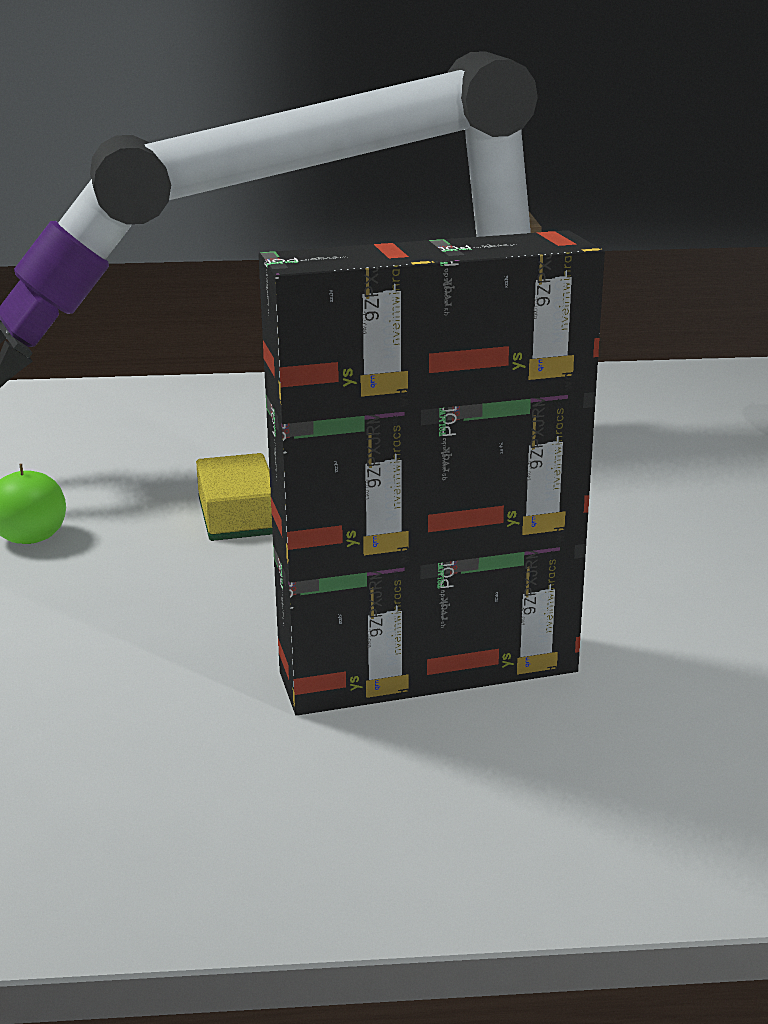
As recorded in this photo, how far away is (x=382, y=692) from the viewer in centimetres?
89.1

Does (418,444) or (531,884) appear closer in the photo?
(531,884)

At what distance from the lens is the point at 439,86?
1151 mm

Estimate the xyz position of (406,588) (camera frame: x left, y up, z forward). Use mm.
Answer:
(-15, -51, 862)

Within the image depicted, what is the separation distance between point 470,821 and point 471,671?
146 mm

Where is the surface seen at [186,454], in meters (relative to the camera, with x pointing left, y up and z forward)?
(0.198, 0.058, 1.304)

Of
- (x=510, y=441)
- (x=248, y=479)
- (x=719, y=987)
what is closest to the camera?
(x=510, y=441)

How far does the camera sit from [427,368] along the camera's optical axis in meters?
0.801

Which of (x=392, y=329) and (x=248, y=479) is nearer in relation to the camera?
(x=392, y=329)

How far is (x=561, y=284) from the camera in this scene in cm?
80.1

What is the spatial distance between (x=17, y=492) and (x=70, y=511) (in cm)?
9.7

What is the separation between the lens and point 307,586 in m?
0.842

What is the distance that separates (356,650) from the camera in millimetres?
872

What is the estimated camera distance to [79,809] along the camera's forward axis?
79.2cm

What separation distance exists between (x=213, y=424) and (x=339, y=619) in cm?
56.6

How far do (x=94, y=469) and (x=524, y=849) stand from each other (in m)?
0.675

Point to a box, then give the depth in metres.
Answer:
(429, 461), 0.828 metres

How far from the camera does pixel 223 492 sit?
1123 millimetres
